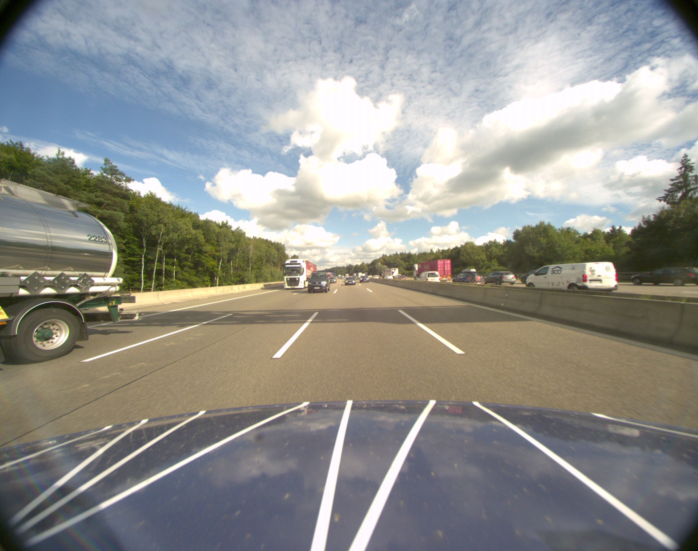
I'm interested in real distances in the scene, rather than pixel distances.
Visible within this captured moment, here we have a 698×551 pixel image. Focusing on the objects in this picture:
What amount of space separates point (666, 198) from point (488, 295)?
4814 cm

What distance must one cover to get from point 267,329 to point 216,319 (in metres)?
3.57

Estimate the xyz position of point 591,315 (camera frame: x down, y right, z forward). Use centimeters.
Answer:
(99, 648, 658)

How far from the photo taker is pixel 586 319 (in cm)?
671

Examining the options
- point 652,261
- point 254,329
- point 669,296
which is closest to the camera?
point 254,329

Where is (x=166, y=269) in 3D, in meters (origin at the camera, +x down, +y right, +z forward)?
(-1.62, -36.12, 48.04)

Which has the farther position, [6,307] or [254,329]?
[254,329]

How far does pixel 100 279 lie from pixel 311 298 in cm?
1279

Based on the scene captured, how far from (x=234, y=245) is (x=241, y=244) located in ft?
33.3

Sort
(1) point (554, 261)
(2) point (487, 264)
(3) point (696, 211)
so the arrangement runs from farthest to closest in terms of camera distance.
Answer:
1. (2) point (487, 264)
2. (1) point (554, 261)
3. (3) point (696, 211)

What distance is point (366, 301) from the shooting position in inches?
617

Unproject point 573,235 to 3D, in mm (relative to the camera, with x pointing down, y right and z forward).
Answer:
(-9755, 50937, 55905)

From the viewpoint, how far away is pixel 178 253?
47023 millimetres

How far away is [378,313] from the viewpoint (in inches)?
417

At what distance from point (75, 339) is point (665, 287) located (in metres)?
32.3

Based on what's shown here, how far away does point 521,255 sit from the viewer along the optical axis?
4835 cm

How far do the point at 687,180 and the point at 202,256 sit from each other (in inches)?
3254

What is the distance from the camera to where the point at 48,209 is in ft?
18.4

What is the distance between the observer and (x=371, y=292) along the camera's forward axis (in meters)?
22.9

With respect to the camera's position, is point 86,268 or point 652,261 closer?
point 86,268

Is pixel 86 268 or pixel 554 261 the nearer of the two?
pixel 86 268

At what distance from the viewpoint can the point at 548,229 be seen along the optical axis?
151ft

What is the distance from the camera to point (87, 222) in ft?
20.5
